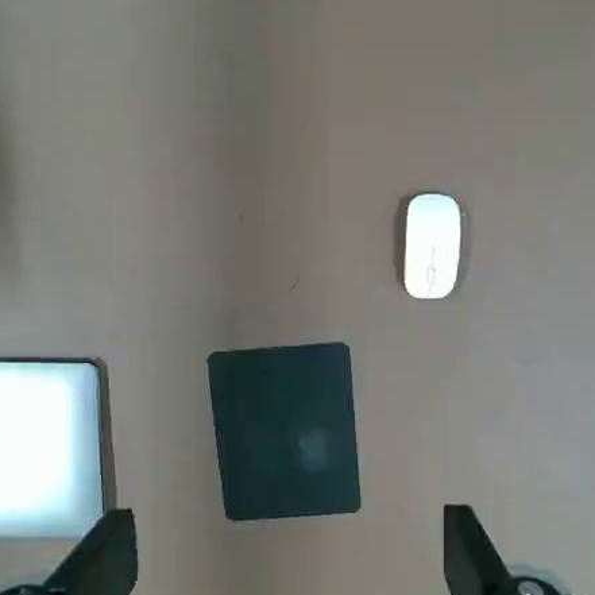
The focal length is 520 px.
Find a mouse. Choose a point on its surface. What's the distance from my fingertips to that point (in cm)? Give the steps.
Where the fingertips would meet: at (294, 509), depth ≈ 15.6 cm
Mouse: at (432, 246), depth ≈ 57.4 cm
Forward = object depth − fingertip depth = 57.4 − 15.6 = 41.8 cm
Right of the fingertips ≈ 12.9 cm
Down from the fingertips ≈ -14.2 cm
Straight-line distance = √(forward² + right² + down²) = √(41.8² + 12.9² + (-14.2)²) = 46.0 cm
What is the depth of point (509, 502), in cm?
62.4
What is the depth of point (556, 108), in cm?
56.3
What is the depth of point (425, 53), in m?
0.557
